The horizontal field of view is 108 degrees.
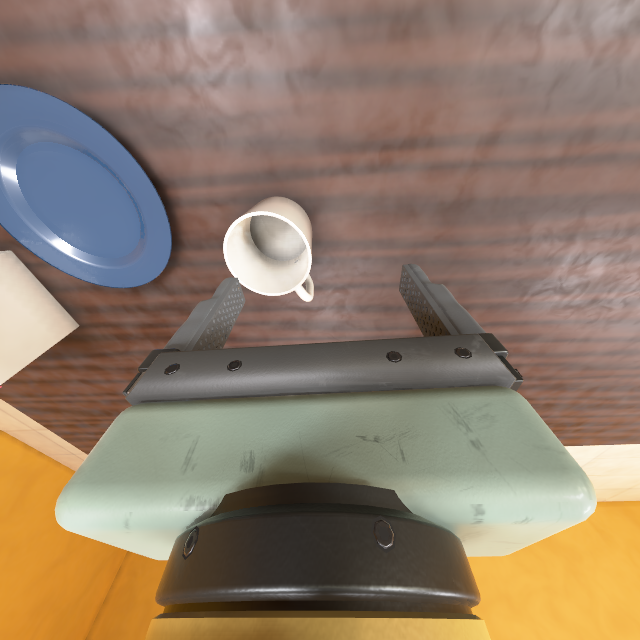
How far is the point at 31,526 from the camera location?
2292 millimetres

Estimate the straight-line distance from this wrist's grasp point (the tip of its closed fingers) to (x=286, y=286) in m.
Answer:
0.117

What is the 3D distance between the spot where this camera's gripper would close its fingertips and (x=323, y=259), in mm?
188

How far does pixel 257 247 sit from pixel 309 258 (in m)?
0.120

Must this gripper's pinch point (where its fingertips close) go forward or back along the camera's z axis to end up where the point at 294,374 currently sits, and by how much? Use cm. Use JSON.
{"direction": "back", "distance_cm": 9.3}

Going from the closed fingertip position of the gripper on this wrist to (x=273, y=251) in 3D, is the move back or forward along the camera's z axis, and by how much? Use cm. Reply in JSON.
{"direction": "forward", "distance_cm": 16.4}

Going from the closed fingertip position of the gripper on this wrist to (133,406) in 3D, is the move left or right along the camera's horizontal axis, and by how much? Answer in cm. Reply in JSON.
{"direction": "left", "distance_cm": 5.2}

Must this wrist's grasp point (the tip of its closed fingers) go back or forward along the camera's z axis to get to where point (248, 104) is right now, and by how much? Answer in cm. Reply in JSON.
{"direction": "forward", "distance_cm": 7.6}

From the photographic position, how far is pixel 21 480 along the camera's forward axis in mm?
2241

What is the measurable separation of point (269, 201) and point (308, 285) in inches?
4.33

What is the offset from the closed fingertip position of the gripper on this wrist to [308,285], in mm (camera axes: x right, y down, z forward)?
(-16, -21, 152)

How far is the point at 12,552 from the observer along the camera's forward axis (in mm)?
2150

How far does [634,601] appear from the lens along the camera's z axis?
8.537 feet

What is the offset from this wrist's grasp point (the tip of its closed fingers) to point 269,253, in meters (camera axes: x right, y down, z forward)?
(-0.072, -0.069, 0.165)

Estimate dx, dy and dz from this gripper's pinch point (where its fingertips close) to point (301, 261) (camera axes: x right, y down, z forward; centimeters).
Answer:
(-2.4, -5.1, 14.1)

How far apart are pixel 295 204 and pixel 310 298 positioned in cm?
11.5

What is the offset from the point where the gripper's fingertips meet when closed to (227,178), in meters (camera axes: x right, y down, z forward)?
(-0.111, -0.145, 0.115)

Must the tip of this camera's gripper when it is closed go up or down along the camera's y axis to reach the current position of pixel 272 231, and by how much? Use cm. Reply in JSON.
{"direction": "up", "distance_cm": 9.3}

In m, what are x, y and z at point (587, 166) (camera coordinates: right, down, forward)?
(0.312, -0.179, 0.269)

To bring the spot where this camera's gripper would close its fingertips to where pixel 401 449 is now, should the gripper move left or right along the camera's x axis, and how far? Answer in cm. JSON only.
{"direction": "right", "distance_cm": 1.8}
